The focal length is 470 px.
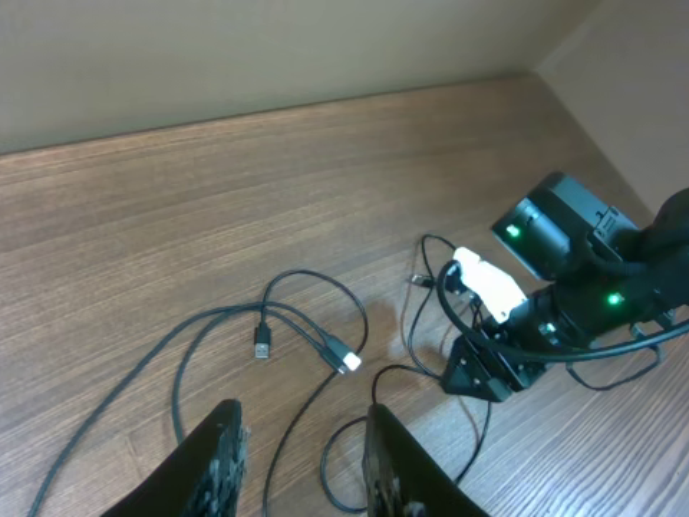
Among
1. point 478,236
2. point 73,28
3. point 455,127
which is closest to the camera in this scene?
point 73,28

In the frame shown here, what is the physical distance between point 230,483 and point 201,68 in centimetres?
47.5

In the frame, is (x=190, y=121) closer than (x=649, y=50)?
Yes

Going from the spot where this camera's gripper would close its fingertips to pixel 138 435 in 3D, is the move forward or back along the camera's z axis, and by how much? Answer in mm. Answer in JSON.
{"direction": "forward", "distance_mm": 263}

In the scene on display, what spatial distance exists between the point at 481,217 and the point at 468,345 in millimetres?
297

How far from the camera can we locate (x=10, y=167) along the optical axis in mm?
407

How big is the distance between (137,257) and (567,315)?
37.4 centimetres

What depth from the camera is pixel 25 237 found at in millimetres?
385

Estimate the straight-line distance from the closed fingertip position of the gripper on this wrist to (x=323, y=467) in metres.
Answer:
0.352

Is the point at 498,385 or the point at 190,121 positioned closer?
the point at 498,385

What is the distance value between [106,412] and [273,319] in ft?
0.555

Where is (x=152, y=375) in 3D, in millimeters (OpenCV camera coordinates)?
(-163, 99, 383)

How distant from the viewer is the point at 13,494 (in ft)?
1.001

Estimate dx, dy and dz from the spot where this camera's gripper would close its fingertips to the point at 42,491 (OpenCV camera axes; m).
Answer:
(-0.207, 0.132, 0.218)

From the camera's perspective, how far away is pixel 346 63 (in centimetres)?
60.7

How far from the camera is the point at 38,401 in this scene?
13.25 inches

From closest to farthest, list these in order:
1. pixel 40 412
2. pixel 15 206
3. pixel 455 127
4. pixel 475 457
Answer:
pixel 40 412
pixel 15 206
pixel 475 457
pixel 455 127

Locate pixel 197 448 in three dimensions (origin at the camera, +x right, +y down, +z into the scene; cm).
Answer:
(-2.2, 2.9, 6.9)

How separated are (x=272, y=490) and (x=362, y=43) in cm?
51.6

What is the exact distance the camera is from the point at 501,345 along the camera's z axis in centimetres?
40.8

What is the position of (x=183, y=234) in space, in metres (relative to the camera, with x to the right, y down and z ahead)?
(-0.162, -0.024, 0.456)

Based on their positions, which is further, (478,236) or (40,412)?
(478,236)

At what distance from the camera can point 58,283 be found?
1.249 ft

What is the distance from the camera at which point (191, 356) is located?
0.405 metres

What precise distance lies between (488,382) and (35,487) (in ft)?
1.208

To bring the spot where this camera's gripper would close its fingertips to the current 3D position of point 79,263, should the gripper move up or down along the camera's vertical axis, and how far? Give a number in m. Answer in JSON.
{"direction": "up", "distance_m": 0.030}

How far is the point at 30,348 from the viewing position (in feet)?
1.149
